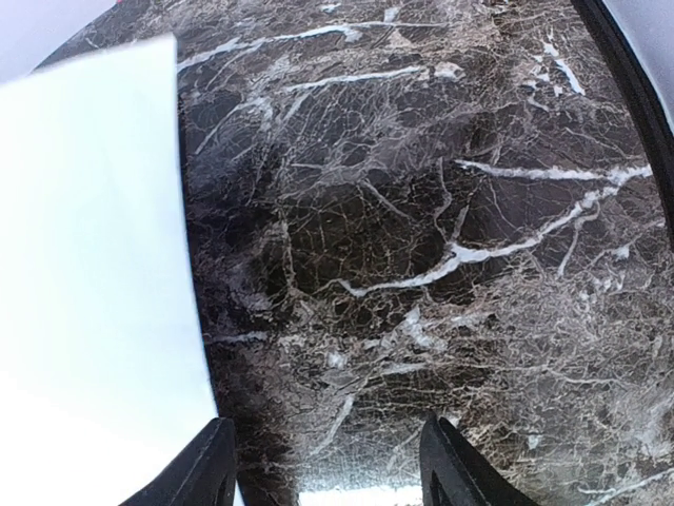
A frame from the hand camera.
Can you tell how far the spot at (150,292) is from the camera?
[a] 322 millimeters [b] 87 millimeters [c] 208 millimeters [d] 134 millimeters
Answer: [c]
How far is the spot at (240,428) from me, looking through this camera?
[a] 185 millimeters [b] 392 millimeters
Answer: [a]
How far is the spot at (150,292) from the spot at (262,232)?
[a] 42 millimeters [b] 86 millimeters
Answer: [b]
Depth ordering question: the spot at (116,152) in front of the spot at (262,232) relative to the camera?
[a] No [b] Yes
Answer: [a]
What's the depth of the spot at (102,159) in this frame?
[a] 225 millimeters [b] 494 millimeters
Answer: [a]
